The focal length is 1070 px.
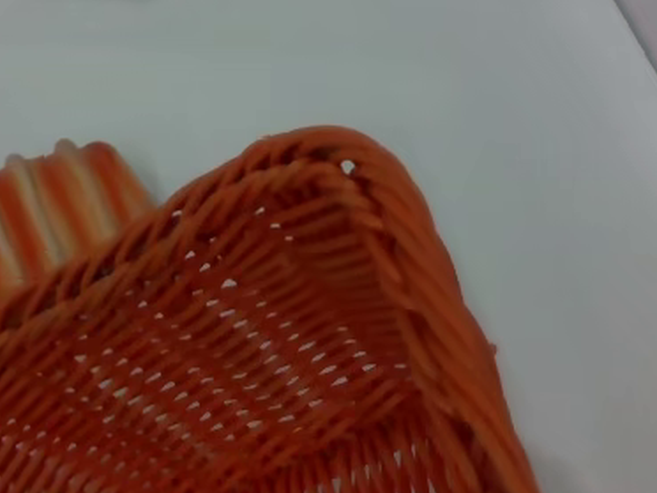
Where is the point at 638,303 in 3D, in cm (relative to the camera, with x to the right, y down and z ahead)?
(11.9, 2.2, 41.9)

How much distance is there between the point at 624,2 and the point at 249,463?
0.298 metres

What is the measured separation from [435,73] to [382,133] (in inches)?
1.76

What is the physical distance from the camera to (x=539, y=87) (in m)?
0.483

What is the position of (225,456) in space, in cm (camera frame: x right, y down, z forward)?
(-3.4, 6.9, 35.2)

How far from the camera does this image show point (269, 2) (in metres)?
0.505

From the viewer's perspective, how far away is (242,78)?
475 millimetres

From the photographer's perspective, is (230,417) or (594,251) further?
(594,251)

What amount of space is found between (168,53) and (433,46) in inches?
4.79

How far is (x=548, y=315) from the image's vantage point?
1.353ft

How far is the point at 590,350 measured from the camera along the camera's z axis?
405 millimetres

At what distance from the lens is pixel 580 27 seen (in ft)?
1.662

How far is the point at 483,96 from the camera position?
0.478 meters

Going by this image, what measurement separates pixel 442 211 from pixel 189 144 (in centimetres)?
11.0

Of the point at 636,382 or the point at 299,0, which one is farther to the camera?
the point at 299,0

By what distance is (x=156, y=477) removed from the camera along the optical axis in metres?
0.351

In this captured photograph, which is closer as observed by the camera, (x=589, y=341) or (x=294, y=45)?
(x=589, y=341)

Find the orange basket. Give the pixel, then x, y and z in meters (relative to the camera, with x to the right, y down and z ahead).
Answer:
(218, 470), at (-0.036, 0.074, 0.353)
